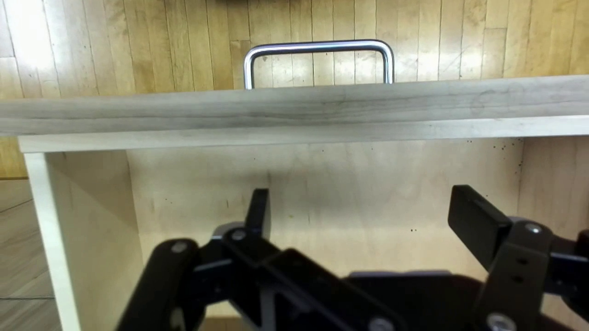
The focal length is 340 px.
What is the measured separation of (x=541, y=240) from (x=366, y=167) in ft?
0.585

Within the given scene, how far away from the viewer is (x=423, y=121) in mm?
158

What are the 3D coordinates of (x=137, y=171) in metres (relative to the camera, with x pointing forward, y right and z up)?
(0.299, -0.141, -0.006)

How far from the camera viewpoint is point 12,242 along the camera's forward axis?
20.79 inches

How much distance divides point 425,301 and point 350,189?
20.4 centimetres

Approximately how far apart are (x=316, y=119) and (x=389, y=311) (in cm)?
10.5

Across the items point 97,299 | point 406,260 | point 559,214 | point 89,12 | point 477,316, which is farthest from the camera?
point 89,12

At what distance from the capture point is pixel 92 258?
25.2 centimetres

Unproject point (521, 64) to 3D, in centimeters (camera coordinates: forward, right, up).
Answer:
(91.1, 60.5, 27.2)

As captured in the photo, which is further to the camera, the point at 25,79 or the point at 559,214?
the point at 25,79

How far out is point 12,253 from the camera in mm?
492

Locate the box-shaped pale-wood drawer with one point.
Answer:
[294, 110]

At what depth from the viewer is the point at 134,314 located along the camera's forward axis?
8.2 centimetres

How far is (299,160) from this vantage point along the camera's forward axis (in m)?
0.287

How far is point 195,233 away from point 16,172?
1.061m

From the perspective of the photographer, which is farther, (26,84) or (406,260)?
(26,84)

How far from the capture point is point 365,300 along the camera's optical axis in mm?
77

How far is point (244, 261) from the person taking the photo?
0.335 feet
